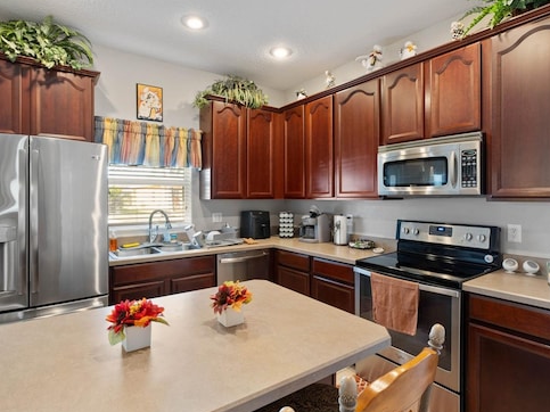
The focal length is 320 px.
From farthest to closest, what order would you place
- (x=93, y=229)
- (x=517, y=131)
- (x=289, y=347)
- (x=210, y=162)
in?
(x=210, y=162), (x=93, y=229), (x=517, y=131), (x=289, y=347)

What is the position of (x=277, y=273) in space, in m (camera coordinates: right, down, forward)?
(0.02, 0.70, 3.32)

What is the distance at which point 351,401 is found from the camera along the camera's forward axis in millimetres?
742

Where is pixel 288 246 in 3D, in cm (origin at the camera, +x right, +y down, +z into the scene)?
(13, 40, 318)

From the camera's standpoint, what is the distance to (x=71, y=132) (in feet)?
8.23

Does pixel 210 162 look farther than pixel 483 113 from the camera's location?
Yes

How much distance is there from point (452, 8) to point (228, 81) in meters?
2.14

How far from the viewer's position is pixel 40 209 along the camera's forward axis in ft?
6.90

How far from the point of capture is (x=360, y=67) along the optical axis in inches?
128

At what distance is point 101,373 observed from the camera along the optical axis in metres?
0.93

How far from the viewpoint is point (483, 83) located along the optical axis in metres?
2.06

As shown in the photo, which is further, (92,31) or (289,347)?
(92,31)

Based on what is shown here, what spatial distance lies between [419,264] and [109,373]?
2110 mm

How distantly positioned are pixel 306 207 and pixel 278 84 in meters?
1.61

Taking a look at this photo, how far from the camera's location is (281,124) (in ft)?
12.3

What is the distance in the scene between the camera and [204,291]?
1.73m

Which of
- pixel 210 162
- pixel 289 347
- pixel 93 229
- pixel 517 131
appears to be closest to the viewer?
pixel 289 347

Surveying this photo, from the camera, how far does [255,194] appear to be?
3602 mm

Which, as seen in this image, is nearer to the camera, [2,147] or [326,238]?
[2,147]

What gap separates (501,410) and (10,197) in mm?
3153

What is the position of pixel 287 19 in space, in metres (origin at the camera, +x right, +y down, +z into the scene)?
(0.10, -1.48, 2.53)

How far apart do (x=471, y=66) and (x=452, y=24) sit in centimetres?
47

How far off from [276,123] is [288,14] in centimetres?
140
